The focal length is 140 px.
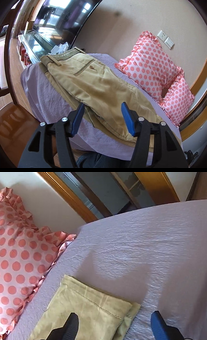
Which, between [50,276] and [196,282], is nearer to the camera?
[196,282]

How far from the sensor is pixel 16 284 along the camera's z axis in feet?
1.255

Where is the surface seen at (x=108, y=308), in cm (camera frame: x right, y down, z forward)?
(0.6, 6.1, 16.0)

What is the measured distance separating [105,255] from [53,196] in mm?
555

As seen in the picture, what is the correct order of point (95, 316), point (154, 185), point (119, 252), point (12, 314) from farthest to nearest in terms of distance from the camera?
point (154, 185) > point (12, 314) > point (119, 252) > point (95, 316)

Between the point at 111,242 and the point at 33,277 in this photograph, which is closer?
the point at 111,242

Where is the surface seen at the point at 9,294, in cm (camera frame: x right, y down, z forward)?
(-29.9, 10.7, 37.0)

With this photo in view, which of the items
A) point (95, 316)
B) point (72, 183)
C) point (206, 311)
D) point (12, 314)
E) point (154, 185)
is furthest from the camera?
point (72, 183)

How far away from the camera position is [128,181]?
1334 millimetres

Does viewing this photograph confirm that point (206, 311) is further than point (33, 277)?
No

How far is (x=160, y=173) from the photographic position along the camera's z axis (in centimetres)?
119.3

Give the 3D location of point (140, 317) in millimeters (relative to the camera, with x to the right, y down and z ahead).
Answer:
(35, 59, 127)

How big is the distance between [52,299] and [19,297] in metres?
0.193

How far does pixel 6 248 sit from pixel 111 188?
8.183ft

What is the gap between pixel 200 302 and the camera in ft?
0.327

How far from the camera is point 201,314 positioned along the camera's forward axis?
9.6 cm

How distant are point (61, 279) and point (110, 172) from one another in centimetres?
124.3

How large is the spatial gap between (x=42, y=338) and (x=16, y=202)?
0.564m

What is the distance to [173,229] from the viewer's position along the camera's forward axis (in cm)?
18.8

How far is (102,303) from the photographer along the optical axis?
173mm

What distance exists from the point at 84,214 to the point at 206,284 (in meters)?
0.715

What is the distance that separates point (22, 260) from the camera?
0.401 meters

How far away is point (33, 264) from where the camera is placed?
415mm
